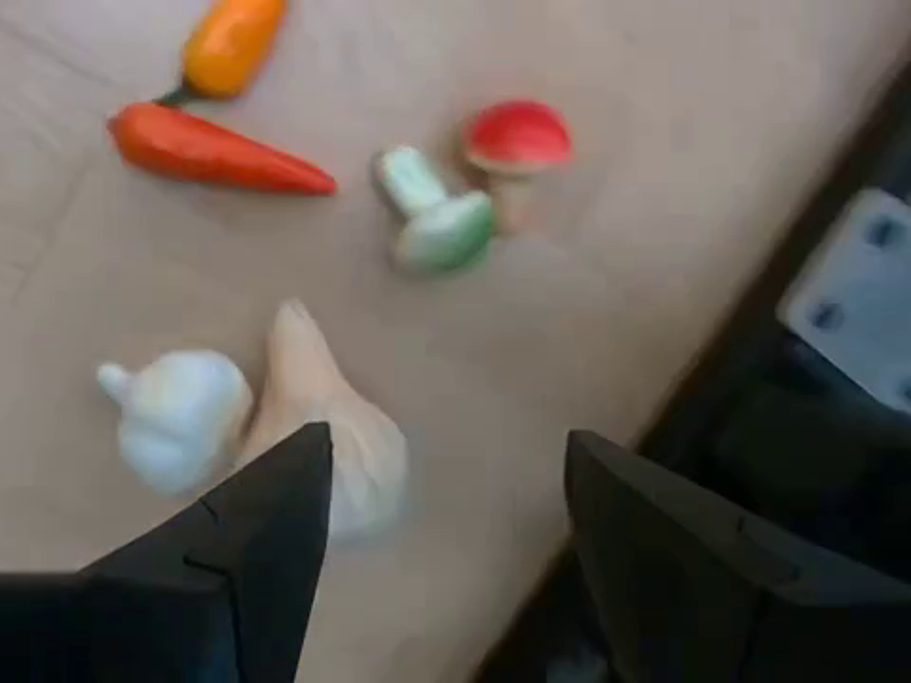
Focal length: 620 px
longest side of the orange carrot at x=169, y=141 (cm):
5.2
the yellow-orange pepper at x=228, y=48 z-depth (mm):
140
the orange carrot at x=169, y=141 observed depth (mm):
141
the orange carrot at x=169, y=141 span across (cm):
1.2
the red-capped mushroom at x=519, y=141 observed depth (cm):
15.0
